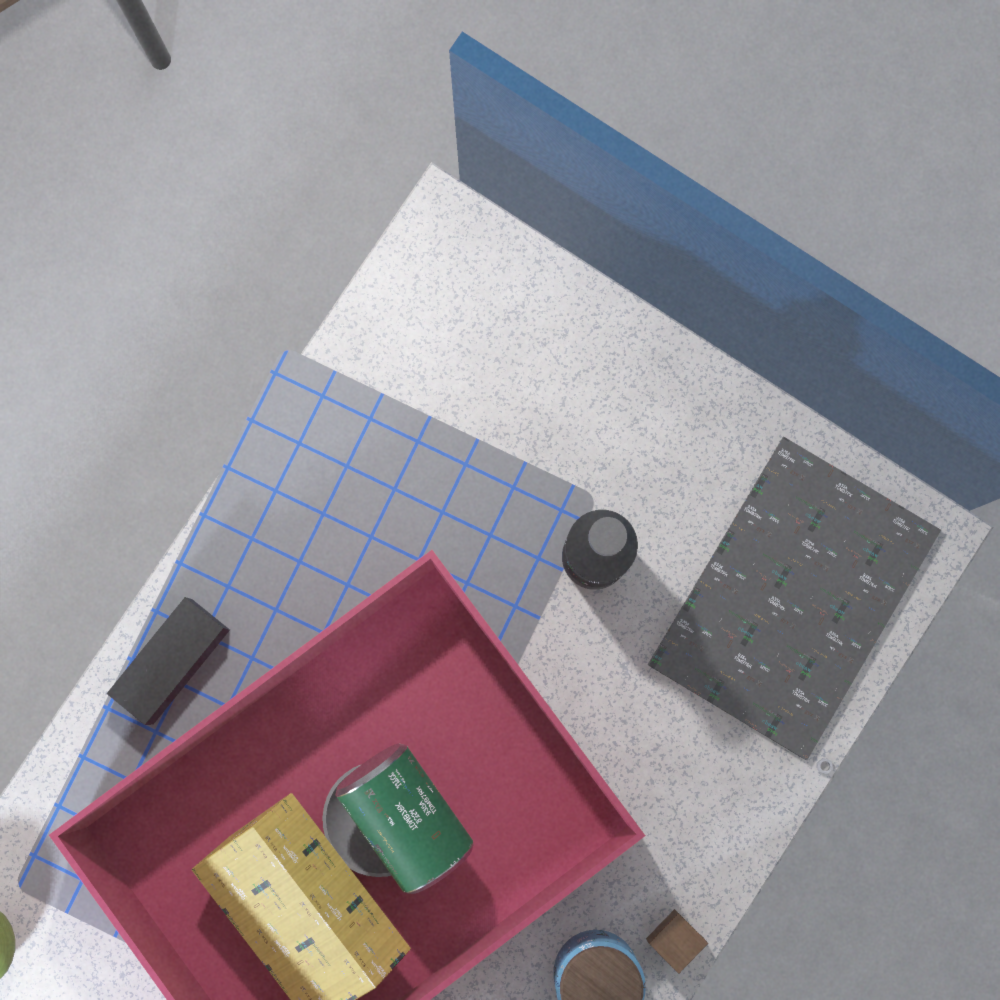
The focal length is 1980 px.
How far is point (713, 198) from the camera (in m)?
1.661
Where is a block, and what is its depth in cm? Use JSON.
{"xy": [168, 661], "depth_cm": 174.5}
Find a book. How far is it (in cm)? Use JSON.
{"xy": [794, 598], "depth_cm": 178.6}
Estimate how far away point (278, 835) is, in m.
1.671
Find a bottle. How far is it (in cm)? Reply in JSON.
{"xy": [599, 549], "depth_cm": 156.8}
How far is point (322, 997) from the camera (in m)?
1.688
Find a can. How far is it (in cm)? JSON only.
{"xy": [405, 819], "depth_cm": 166.3}
